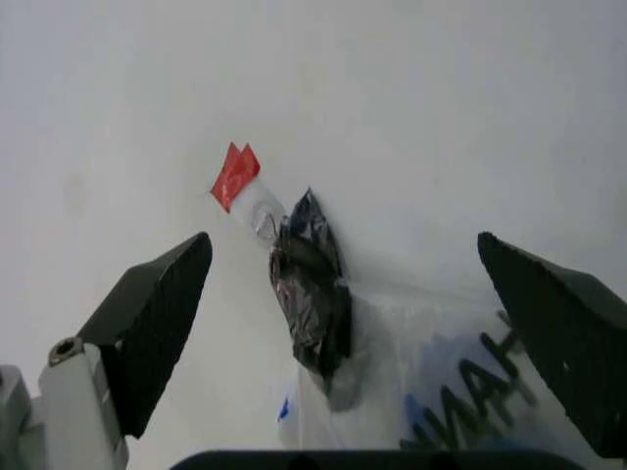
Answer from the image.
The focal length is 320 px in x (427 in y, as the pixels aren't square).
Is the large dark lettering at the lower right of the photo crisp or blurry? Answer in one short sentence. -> The lettering is blurry.
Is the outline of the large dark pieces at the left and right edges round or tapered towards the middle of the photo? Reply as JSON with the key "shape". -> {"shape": "tapered"}
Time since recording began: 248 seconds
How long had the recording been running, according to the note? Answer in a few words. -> 248 seconds
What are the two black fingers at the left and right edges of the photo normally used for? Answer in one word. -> Gripping
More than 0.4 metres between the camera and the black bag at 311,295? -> No
